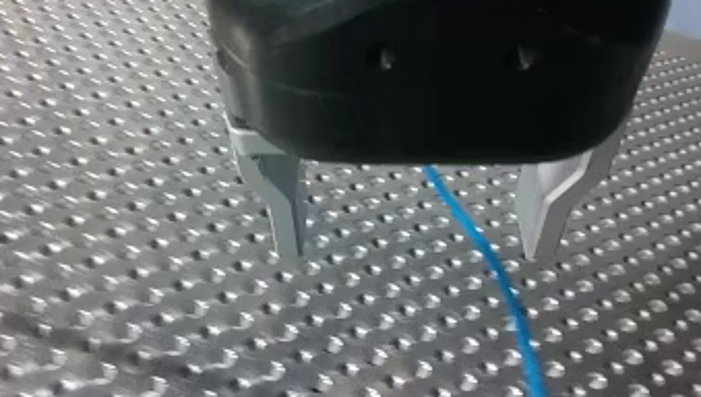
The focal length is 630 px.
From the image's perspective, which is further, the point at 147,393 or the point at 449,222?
the point at 449,222

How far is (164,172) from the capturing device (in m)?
0.335

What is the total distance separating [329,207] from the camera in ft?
1.112

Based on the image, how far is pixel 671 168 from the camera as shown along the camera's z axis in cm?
44.1

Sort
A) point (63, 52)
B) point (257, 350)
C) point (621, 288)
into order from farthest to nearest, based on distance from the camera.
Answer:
point (63, 52), point (621, 288), point (257, 350)

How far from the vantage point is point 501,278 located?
1.056ft

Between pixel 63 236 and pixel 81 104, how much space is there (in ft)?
0.355

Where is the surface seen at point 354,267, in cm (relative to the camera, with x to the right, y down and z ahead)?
(0.2, 3.4, 30.9)

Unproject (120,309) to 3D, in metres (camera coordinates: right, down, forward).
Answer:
(-0.096, 0.046, 0.266)

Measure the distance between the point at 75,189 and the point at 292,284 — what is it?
0.119 metres

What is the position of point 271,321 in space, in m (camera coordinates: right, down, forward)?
(-0.034, 0.054, 0.275)

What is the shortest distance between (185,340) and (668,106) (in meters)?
0.439

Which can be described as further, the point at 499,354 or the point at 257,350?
the point at 499,354

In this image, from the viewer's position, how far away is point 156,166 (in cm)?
33.7

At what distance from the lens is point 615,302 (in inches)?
12.81

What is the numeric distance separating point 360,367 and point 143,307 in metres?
0.095

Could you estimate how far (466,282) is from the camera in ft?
1.052

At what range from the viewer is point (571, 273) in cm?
33.6

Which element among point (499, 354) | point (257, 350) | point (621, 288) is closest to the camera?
point (257, 350)

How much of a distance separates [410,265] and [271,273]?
0.071 meters

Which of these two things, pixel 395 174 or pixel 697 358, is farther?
pixel 395 174

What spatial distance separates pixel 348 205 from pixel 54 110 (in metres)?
0.173

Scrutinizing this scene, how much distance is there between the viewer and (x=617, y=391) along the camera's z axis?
11.08 inches
